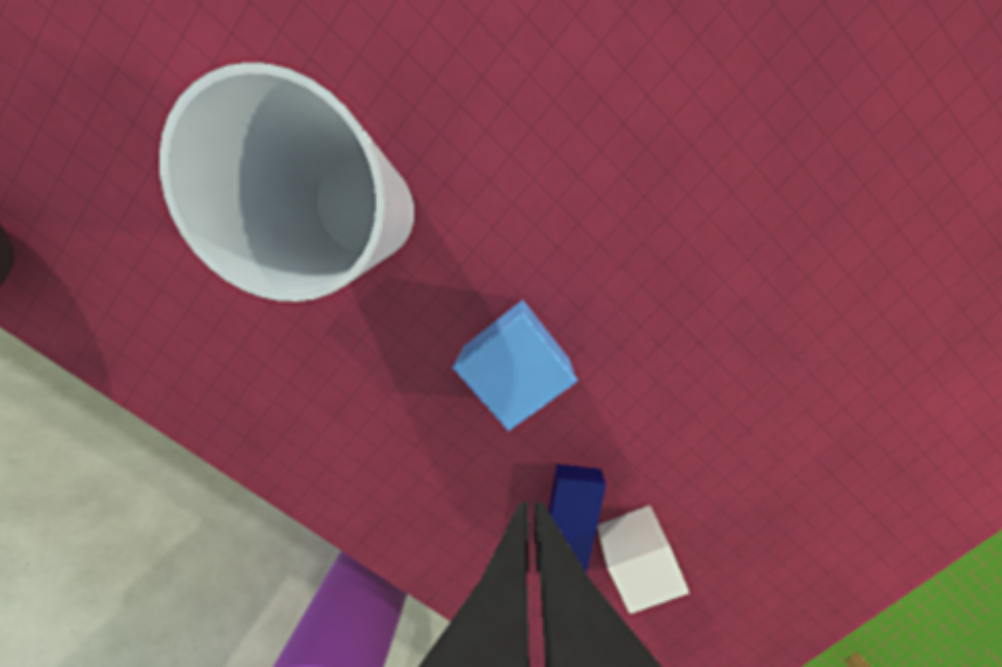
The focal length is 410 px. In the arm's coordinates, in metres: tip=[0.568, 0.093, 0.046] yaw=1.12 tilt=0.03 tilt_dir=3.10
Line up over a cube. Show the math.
Cube: at (514, 366)
Where the gripper would land: (527, 397)
Gap right in the image ≈ -0.009 m
Gap up in the image ≈ 0.037 m
Image right, in the arm's axes = (cos(yaw), sin(yaw)) = (cos(1.12), sin(1.12)) = (0.436, 0.900)
Image up, in the arm's axes = (-sin(yaw), cos(yaw)) = (-0.900, 0.436)
Move = gap right × image right + gap up × image up = -0.009 × (0.436, 0.900) + 0.037 × (-0.900, 0.436) = (-0.037, 0.008) m
Goal = tip + move = (0.568, 0.093) + (-0.037, 0.008) = (0.531, 0.101) m
Length of the move = √((-0.037)² + 0.008²) = 0.038 m
Lined up before moving (within 0.02 m)? 0.038 ≥ 0.02, so no
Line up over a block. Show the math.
Block: at (576, 505)
Where the gripper would land: (527, 397)
Gap right in the image ≈ 0.034 m
Gap up in the image ≈ -0.071 m
Image right, in the arm's axes = (cos(yaw), sin(yaw)) = (cos(1.12), sin(1.12)) = (0.436, 0.900)
Image up, in the arm's axes = (-sin(yaw), cos(yaw)) = (-0.900, 0.436)
Move = gap right × image right + gap up × image up = 0.034 × (0.436, 0.900) + (-0.071) × (-0.900, 0.436) = (0.079, 0.000) m
Goal = tip + move = (0.568, 0.093) + (0.079, 0.000) = (0.647, 0.093) m
Length of the move = √(0.079² + 0.000²) = 0.079 m
Lined up before moving (within 0.02 m)? 0.079 ≥ 0.02, so no
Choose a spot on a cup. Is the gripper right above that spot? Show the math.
Cup: at (279, 183)
Where the gripper would land: (527, 397)
Gap right in the image ≈ -0.126 m
Gap up in the image ≈ 0.127 m
Image right, in the arm's axes = (cos(yaw), sin(yaw)) = (cos(1.12), sin(1.12)) = (0.436, 0.900)
Image up, in the arm's axes = (-sin(yaw), cos(yaw)) = (-0.900, 0.436)
Move = gap right × image right + gap up × image up = -0.126 × (0.436, 0.900) + 0.127 × (-0.900, 0.436) = (-0.169, -0.058) m
Goal = tip + move = (0.568, 0.093) + (-0.169, -0.058) = (0.399, 0.035) m
Length of the move = √((-0.169)² + (-0.058)²) = 0.179 m
Lined up (within 0.02 m)? 0.179 ≥ 0.02, so no
